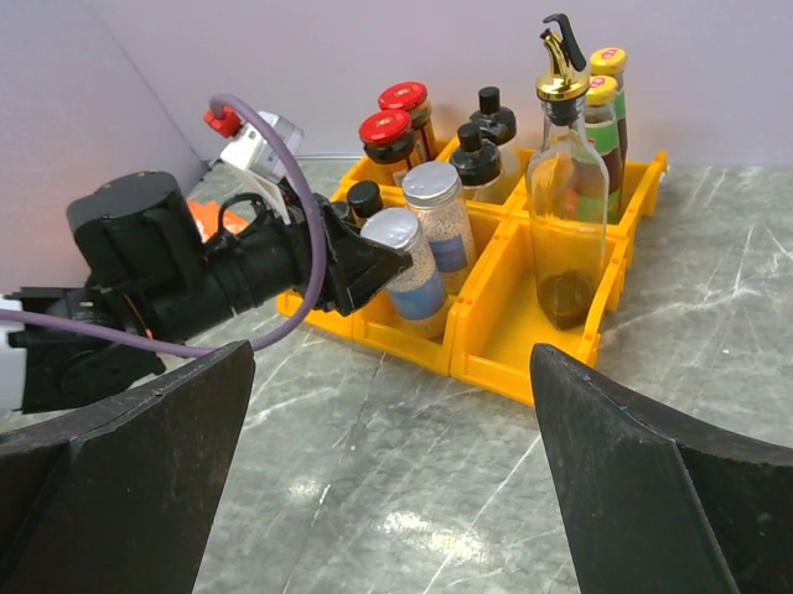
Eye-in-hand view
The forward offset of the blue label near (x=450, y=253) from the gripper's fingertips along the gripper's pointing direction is 28.8 centimetres.
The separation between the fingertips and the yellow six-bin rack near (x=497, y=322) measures 39.3 centimetres.
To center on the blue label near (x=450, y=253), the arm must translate right.
